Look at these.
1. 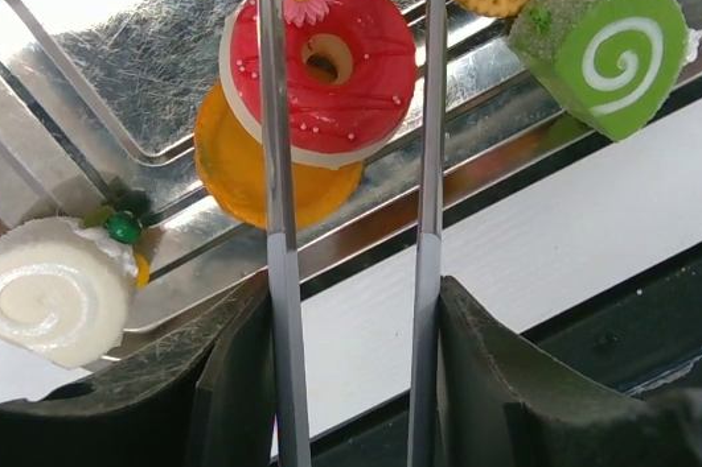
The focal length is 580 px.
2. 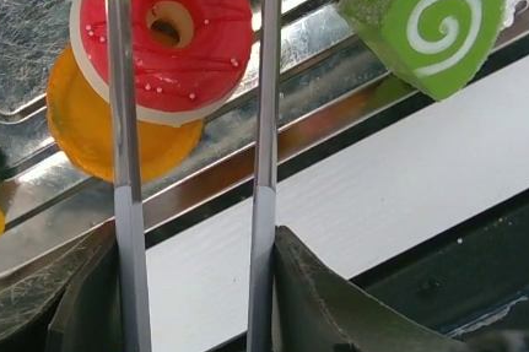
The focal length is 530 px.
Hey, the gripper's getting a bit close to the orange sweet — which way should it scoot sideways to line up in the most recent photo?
left

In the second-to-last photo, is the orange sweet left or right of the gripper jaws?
left

